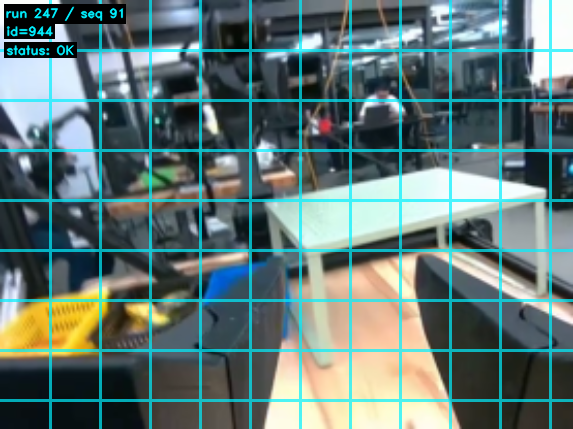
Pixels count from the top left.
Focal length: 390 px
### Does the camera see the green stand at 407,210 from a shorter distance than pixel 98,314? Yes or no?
yes

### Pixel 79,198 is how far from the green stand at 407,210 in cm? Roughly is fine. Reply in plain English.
Pixel 79,198 lies at a distance from the green stand at 407,210 of about 163 centimeters.

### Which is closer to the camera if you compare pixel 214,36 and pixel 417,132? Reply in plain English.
For pixel 214,36 versus pixel 417,132, closer to the camera is pixel 214,36.

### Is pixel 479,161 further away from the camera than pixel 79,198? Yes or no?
yes

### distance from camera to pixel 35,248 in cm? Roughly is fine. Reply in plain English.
In this image, the depth of pixel 35,248 is roughly 62 centimeters.

